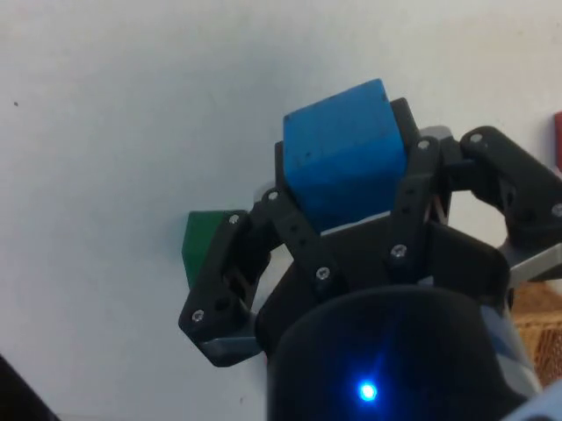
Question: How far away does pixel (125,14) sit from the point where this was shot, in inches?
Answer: 13.4 in

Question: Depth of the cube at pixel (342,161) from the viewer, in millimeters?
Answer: 179 mm

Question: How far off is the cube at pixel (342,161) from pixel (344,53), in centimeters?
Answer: 20.1 cm

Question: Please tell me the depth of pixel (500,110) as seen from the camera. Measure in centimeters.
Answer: 38.3 cm

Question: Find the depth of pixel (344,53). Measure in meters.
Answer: 0.357 m

